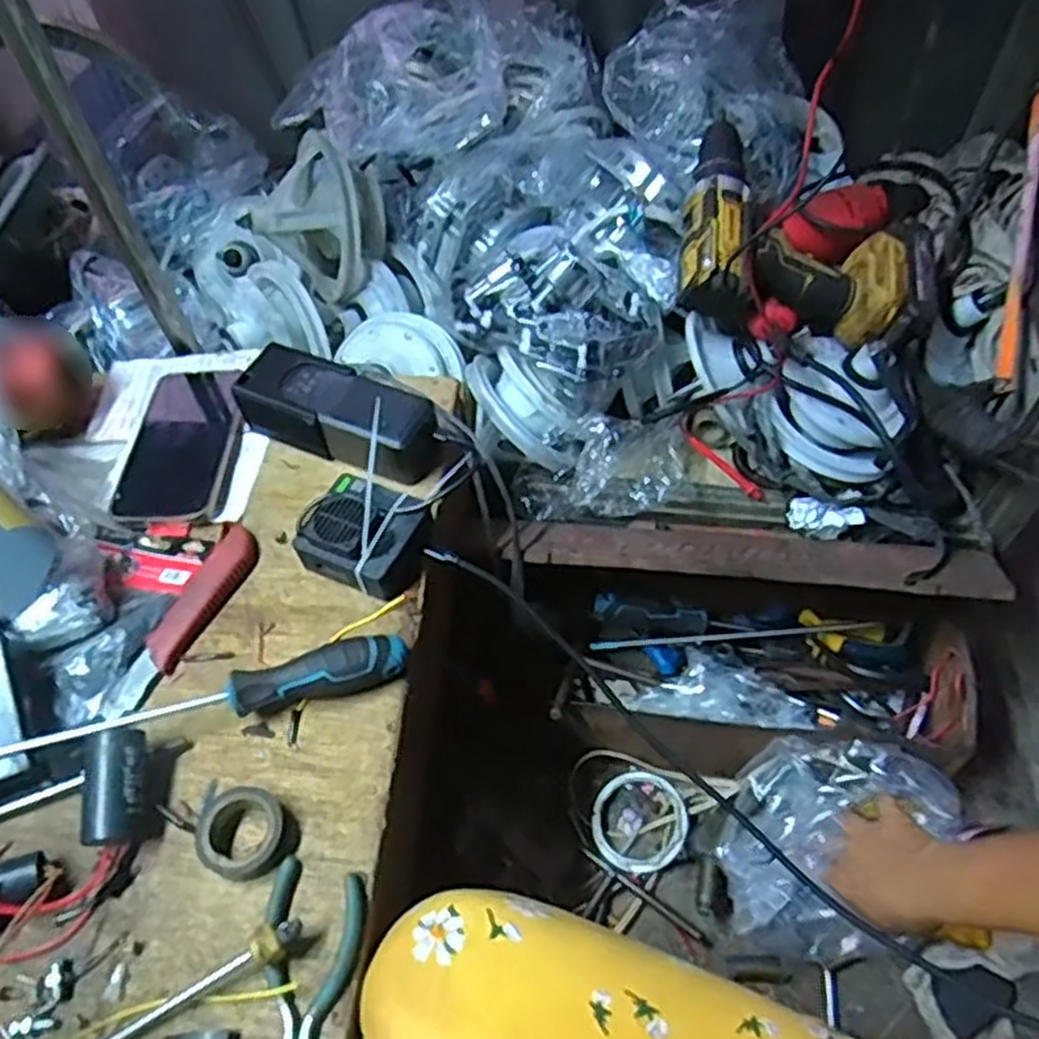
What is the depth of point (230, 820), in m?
0.469
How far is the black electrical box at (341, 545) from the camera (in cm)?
58.5
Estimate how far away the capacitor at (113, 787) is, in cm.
48.7
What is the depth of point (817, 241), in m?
0.653
